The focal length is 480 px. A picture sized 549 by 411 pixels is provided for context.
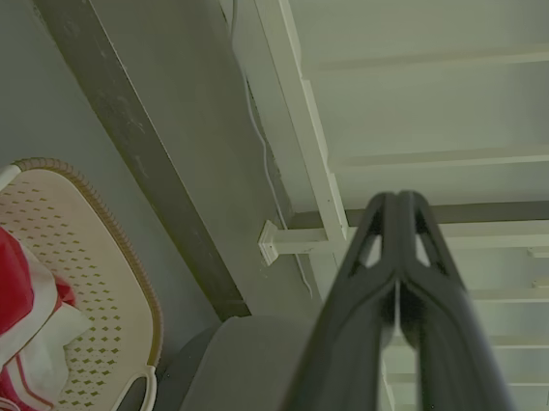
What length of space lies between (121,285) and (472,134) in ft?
2.65

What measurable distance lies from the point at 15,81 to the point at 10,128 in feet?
0.19

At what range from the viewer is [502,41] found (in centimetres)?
86.8

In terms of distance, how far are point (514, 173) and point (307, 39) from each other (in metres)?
0.57

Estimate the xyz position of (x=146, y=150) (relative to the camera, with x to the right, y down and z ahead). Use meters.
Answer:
(-0.186, -0.083, 0.752)

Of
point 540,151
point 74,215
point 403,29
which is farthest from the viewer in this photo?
point 403,29

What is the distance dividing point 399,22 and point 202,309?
26.98 inches

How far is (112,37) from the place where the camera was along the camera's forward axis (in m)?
0.64

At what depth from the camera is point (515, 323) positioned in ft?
3.85

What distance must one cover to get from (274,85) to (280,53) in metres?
0.30

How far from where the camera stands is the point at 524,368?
4.068ft

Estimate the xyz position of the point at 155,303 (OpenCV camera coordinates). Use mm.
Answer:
(-135, 114, 595)

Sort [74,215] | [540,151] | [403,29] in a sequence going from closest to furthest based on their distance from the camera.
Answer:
[74,215] < [540,151] < [403,29]

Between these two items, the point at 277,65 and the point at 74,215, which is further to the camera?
the point at 277,65

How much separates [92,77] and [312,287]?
84.7 cm

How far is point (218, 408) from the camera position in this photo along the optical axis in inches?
26.44

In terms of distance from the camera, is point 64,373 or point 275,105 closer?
point 64,373

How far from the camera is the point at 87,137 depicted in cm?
70.8

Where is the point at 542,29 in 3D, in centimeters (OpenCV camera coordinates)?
(52.4, -35.2, 82.9)

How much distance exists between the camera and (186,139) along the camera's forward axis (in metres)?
0.79

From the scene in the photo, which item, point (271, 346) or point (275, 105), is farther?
point (275, 105)

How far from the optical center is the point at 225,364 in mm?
727

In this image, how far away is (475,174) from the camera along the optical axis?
106.3 centimetres
